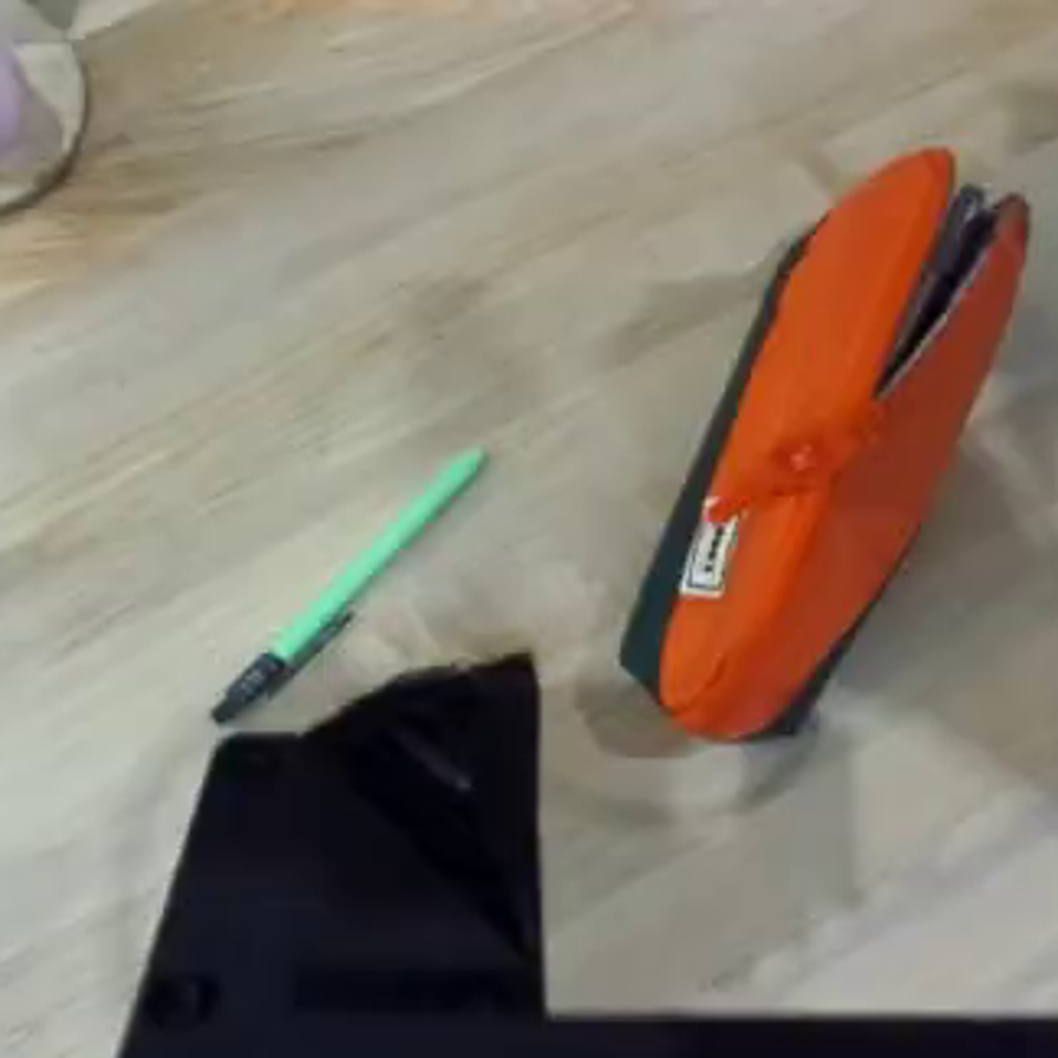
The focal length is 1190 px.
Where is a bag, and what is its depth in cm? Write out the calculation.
Location: (837, 458)
Edge pixels: (700, 737), (952, 159)
Span in pixels = √((952 - 700)² + (737 - 159)²) = 631 px
Real span ≈ 22.3 cm
Distance from the camera = focal length · real span / span in pixels = 1190 · 22.3 / 631 = 42.1 cm
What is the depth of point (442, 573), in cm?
47.0
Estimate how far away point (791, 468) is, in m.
0.39
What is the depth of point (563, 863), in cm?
45.5
